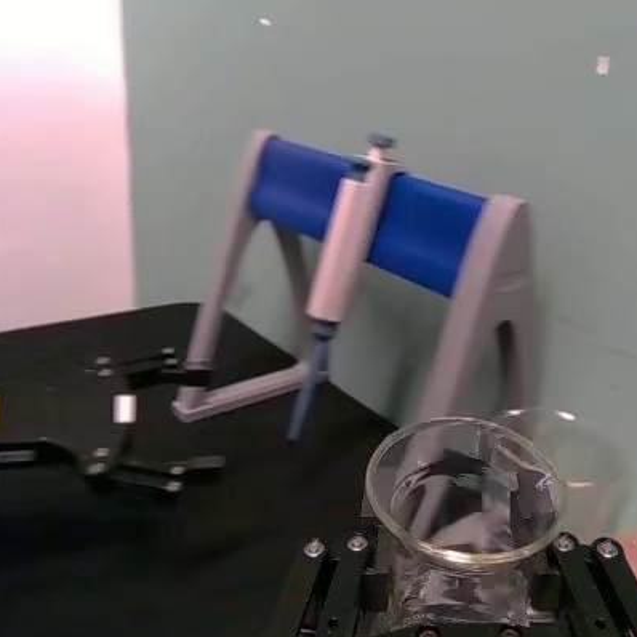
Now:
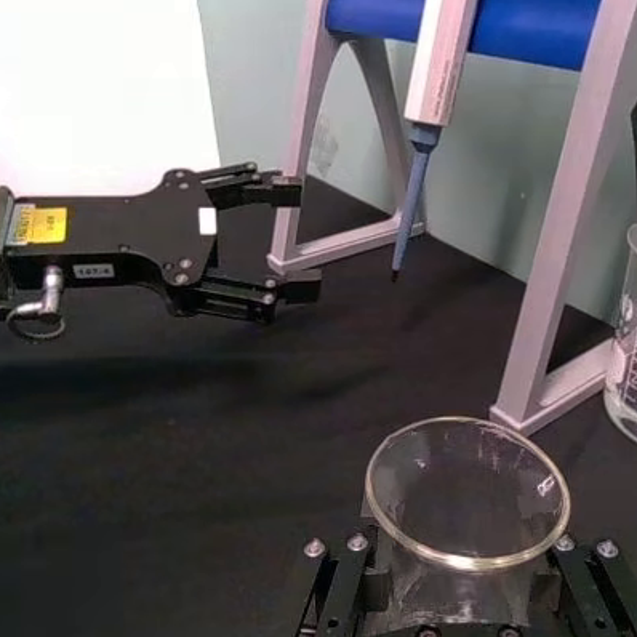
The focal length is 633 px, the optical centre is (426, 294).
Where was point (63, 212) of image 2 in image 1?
out of view
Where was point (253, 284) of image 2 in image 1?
[161, 471]
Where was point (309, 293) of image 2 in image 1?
[212, 477]
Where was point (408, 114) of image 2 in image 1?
[311, 310]
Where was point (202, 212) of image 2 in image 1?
[121, 399]
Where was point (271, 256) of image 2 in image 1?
[176, 404]
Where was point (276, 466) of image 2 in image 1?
[166, 634]
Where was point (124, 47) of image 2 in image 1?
[50, 172]
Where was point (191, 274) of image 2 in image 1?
[105, 463]
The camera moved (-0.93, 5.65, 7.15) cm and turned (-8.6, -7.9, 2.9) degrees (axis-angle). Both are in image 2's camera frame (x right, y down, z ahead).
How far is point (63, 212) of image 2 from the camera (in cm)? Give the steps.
Same point in image 1: out of view, so can't triangulate
Depth by eye ≈ 31.5 cm
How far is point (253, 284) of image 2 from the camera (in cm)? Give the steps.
Same point in image 1: (161, 471)
Lens distortion: small
With the camera's turn undone = (161, 471) rotated by (8.6, 7.9, -2.9) degrees = (271, 376)
Disparity in y = 376 - 284 = 92 px
Pixels from centre = 376 - 294 = 82 px
Depth = (focal length * move down - pixels from centre * move ahead) / disparity = (633 * 5.65 - 82 * 7.15) / 92 = (3576.45 - 586.3) / 92 = 2990.15 / 92 = 32.5 cm
